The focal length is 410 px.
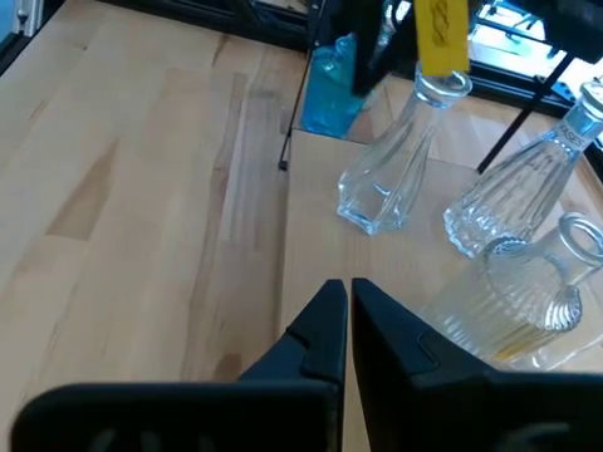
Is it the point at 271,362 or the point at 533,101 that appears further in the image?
the point at 533,101

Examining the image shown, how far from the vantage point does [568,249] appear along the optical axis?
0.618 feet

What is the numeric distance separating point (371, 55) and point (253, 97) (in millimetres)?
270

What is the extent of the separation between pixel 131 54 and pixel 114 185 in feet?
0.651

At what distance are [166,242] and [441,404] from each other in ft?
1.009

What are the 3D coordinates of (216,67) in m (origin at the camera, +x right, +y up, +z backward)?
(-0.101, 0.189, -0.490)

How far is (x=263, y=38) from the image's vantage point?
1.800ft

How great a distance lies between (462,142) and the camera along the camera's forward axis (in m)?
0.526

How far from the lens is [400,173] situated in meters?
0.305

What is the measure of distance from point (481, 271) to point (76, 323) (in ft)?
0.843

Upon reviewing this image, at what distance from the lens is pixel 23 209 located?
31.6 cm

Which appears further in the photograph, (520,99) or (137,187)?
(520,99)

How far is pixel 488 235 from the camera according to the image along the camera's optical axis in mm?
317

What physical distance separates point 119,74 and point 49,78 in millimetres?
66

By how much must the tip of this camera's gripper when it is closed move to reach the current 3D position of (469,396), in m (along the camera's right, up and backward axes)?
(0.004, 0.001, 0.068)

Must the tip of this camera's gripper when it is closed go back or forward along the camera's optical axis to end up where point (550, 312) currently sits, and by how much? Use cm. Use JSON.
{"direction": "forward", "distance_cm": 9.4}

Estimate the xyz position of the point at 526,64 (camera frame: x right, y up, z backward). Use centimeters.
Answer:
(39.4, 28.2, -70.5)

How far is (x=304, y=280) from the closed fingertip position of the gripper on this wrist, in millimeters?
178

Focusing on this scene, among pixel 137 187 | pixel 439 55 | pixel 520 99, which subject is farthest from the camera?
pixel 520 99

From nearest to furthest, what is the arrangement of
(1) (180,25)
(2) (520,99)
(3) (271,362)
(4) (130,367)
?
(3) (271,362) < (4) (130,367) < (1) (180,25) < (2) (520,99)

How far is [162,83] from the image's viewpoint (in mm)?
447

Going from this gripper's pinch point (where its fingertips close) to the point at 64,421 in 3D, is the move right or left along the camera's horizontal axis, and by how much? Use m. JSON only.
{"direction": "left", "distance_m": 0.034}

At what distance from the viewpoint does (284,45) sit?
1.818 ft

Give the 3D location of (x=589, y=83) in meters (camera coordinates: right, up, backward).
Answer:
(0.182, 0.090, -0.253)

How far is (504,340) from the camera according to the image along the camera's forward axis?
0.222 m

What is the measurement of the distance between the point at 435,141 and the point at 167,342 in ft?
1.291

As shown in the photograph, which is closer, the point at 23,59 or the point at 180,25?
the point at 23,59
